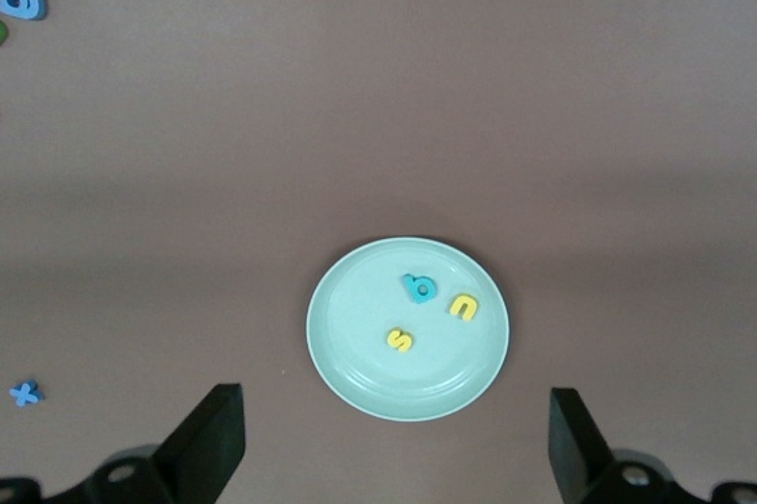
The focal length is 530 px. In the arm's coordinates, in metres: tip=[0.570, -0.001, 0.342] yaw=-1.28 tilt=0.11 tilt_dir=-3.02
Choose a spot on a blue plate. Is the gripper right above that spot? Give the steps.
Blue plate: pixel (400, 358)
Spot straight below the gripper: (427, 190)
Error right in the picture: about -0.031 m
Error up in the picture: about -0.177 m
Picture right, in the arm's axes = (cos(yaw), sin(yaw)) = (cos(-1.28), sin(-1.28)) = (0.287, -0.958)
Picture up, in the arm's axes = (-sin(yaw), cos(yaw)) = (0.958, 0.287)
Move = error right * picture right + error up * picture up = -0.031 * (0.287, -0.958) + (-0.177) * (0.958, 0.287) = (-0.178, -0.021) m
New position = tip + move = (0.570, -0.001) + (-0.178, -0.021) = (0.392, -0.022) m
Length of the move = sqrt((-0.178)^2 + (-0.021)^2) = 0.179 m
Lined up (within 0.02 m)? 0.179 >= 0.02, so no
